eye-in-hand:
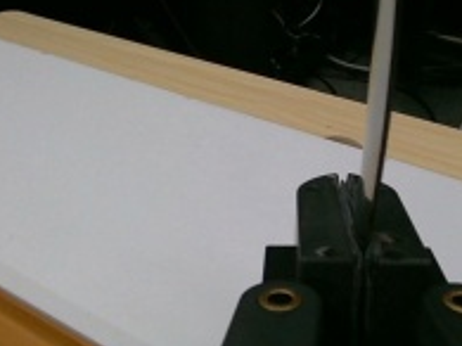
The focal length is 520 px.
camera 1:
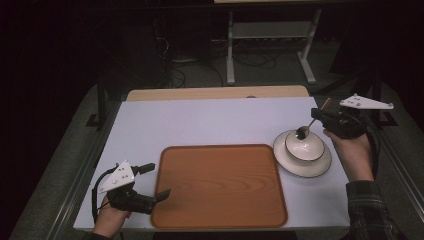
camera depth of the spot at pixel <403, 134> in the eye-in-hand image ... 0.460 metres
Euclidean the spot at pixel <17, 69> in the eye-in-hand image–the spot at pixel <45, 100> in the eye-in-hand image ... 0.084 metres
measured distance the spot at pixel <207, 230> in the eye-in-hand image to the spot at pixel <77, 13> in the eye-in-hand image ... 1.154 metres
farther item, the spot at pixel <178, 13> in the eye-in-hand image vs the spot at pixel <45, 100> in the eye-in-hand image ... the spot at pixel <178, 13> in the eye-in-hand image
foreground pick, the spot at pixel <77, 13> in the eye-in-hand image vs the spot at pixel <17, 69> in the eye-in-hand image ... the spot at pixel <17, 69> in the eye-in-hand image
